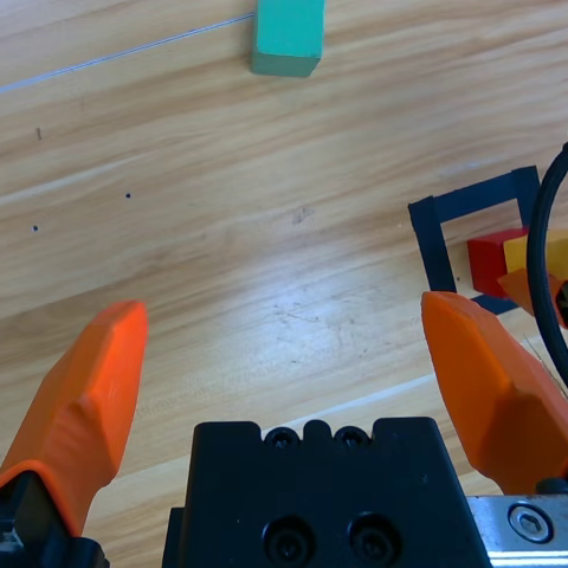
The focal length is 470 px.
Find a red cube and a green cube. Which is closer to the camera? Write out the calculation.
Red cube: at (495, 264), depth ~ 31.8 cm
Green cube: at (290, 36), depth ~ 27.7 cm
Depths: 27.7 < 31.8
Answer: green cube
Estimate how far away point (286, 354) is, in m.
0.346
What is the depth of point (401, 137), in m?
0.332
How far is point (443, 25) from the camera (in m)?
0.324
